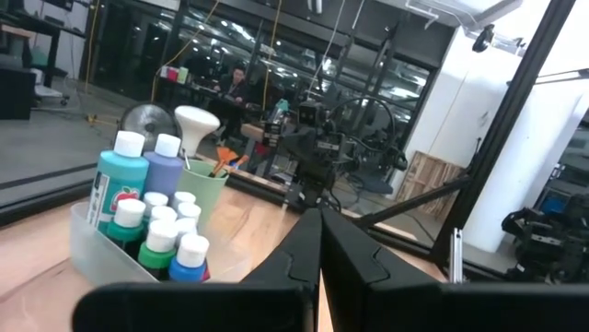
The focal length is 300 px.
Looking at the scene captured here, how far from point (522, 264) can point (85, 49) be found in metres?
5.207

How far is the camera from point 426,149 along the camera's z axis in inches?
170.48

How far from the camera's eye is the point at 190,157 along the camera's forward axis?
0.641 m

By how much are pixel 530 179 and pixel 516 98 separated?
3.742 m

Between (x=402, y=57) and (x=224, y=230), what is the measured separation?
4405 mm

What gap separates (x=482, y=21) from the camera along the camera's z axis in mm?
3480

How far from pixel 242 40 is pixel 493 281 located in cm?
436.1

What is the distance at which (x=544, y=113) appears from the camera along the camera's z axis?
343.5 cm

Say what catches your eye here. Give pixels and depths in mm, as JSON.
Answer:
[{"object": "tray", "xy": [97, 254], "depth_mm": 307}]

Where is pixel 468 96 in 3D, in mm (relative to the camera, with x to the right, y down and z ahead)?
(2392, -1004, 4100)

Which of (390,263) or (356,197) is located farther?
(356,197)

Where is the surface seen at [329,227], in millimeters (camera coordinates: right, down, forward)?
(10, 17, 88)

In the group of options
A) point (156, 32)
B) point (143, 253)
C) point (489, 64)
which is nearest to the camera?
point (143, 253)

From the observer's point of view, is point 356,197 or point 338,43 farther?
point 338,43

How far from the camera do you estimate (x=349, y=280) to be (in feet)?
0.231

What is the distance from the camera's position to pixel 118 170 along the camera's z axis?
0.313 meters

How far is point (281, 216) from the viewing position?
708 millimetres

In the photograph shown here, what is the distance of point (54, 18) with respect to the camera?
11.628 ft
